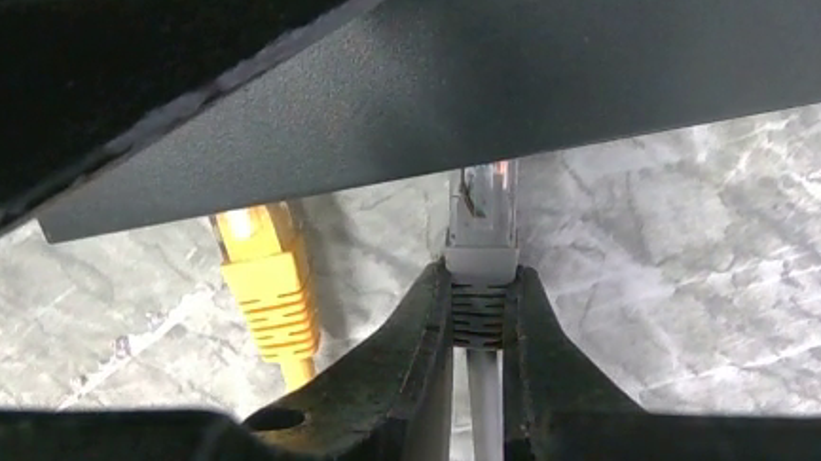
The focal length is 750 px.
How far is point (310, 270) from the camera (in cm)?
14.5
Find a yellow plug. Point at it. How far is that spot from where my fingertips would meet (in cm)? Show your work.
Where the fingertips would meet: at (480, 284), depth ≈ 14.9 cm
Yellow plug: at (262, 270), depth ≈ 13.2 cm
Forward = object depth - fingertip depth = 13.2 - 14.9 = -1.7 cm
Right of the fingertips ≈ -3.8 cm
Down from the fingertips ≈ -0.4 cm
Distance = √(forward² + right² + down²) = √((-1.7)² + (-3.8)² + (-0.4)²) = 4.2 cm
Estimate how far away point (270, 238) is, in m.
0.130
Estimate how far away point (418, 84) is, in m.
0.114
